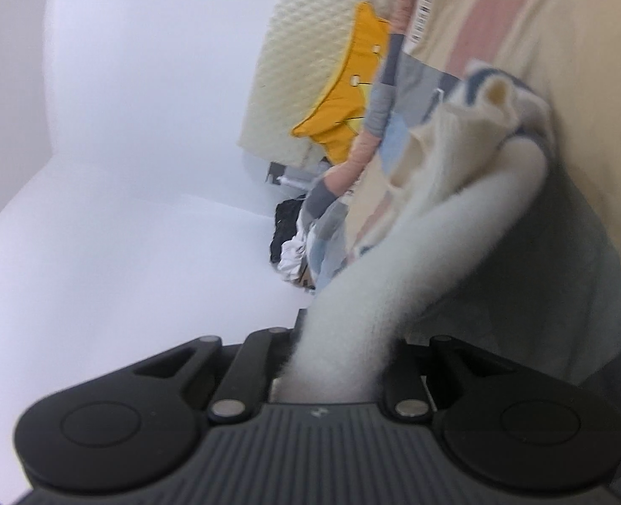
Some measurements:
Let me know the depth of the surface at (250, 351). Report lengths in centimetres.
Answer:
8.6
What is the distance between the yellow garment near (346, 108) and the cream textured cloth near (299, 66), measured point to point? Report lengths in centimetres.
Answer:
32.2
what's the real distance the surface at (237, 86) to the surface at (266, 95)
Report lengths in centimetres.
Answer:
20.1
